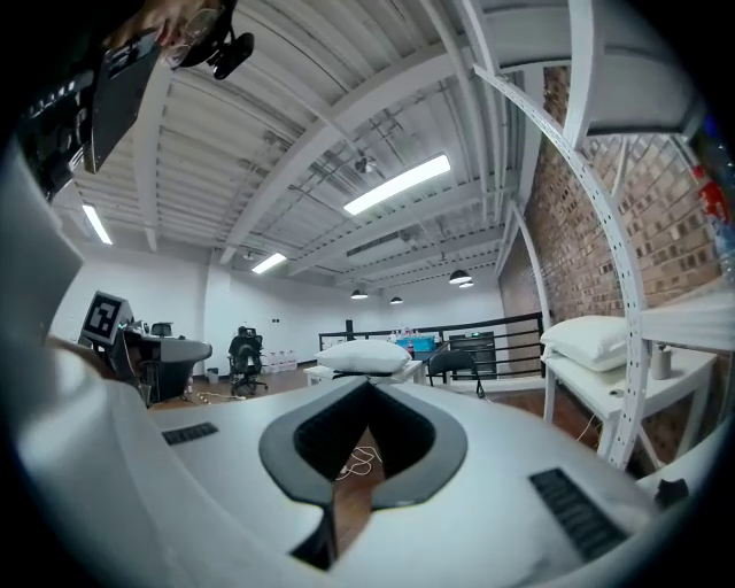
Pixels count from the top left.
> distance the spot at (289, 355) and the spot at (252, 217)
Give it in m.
3.832 m.
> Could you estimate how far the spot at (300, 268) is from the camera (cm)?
448.6 cm.
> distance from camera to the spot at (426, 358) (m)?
1.476 m.
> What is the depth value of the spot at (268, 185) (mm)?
1661 mm.
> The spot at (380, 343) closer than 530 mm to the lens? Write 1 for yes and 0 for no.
0
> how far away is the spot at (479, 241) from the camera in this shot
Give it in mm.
3663 mm.
